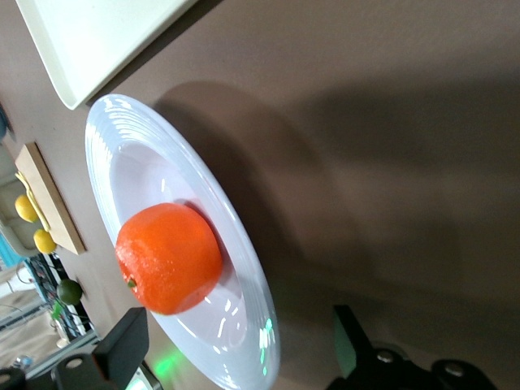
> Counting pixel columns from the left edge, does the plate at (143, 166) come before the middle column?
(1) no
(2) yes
(2)
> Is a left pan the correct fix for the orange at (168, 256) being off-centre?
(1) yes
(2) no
(1)
